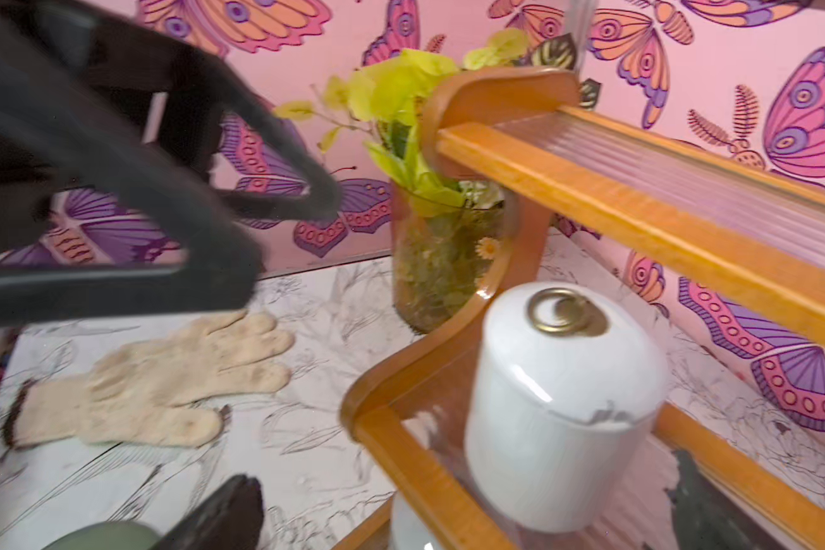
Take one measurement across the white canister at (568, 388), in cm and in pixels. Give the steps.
Actual size: about 9.6 cm
Opposite edges: (545, 531), (586, 288)
Size in pixels = sqrt((586 - 545)^2 + (531 - 288)^2) = 246 px
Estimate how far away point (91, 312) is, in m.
0.084
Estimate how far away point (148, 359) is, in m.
0.409
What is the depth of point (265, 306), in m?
0.505
